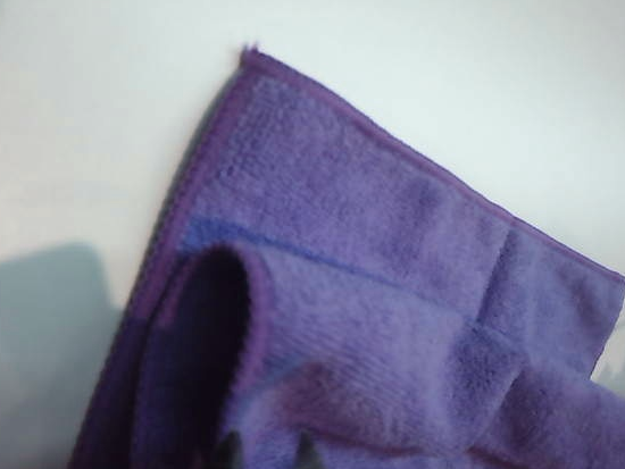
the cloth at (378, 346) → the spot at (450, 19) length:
11.8 centimeters.
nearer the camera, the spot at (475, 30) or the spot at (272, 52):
The spot at (272, 52).
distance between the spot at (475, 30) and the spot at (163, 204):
13.8 centimeters.
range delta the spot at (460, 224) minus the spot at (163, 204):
7.9 centimeters.
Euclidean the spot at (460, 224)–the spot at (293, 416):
10.2 centimeters.
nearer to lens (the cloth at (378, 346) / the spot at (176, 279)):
The spot at (176, 279).
